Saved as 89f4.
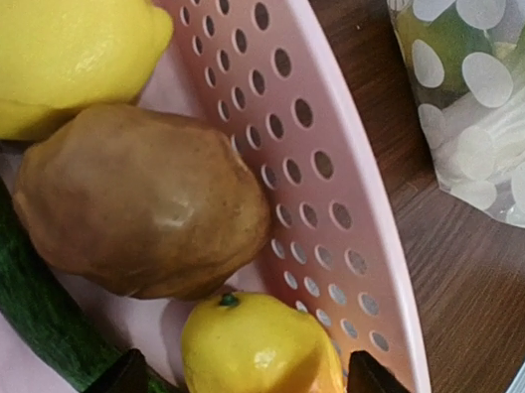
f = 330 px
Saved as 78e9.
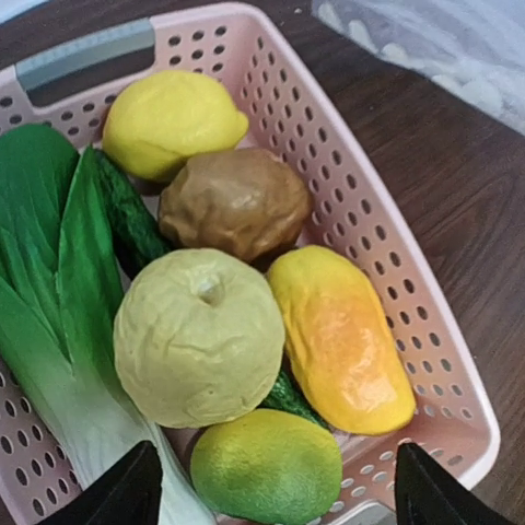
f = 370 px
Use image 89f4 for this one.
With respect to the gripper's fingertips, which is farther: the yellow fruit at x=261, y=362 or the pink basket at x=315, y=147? The pink basket
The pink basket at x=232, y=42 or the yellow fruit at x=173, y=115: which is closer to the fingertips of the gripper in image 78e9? The yellow fruit
